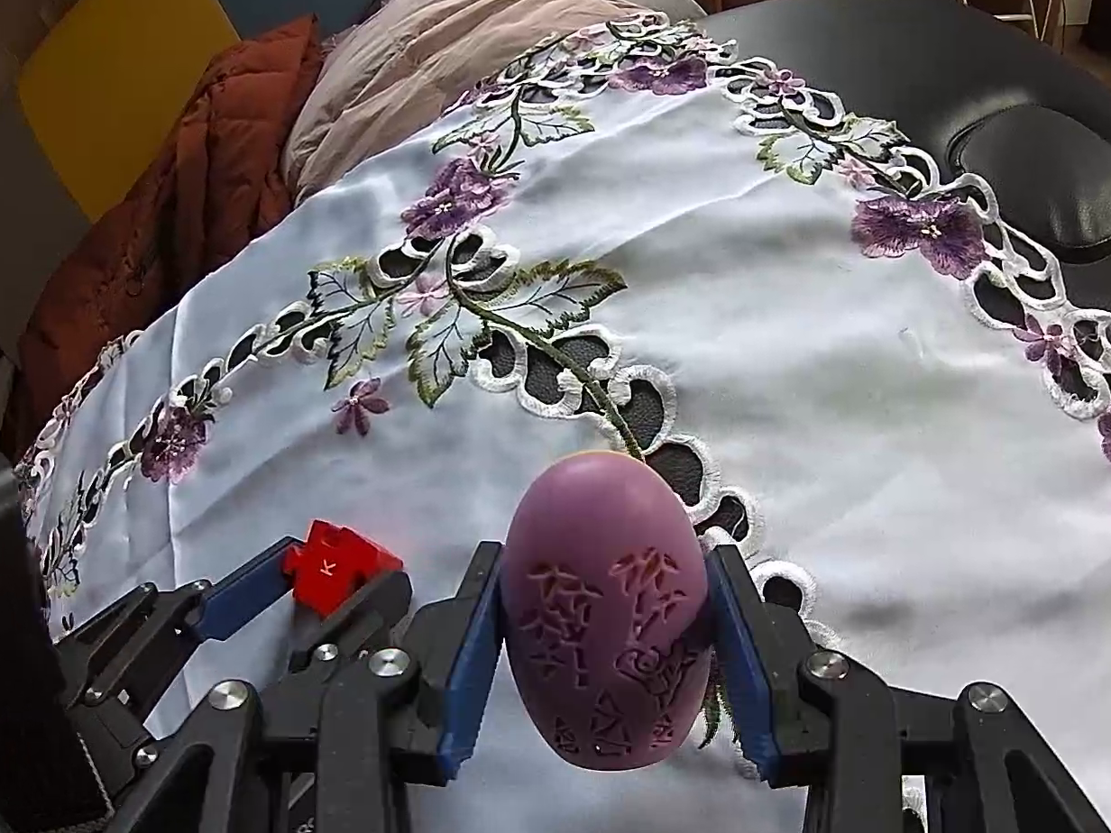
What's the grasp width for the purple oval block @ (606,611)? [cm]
Around 4.1 centimetres, I'd say.
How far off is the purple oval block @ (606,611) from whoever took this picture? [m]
Estimated at 0.099 metres.
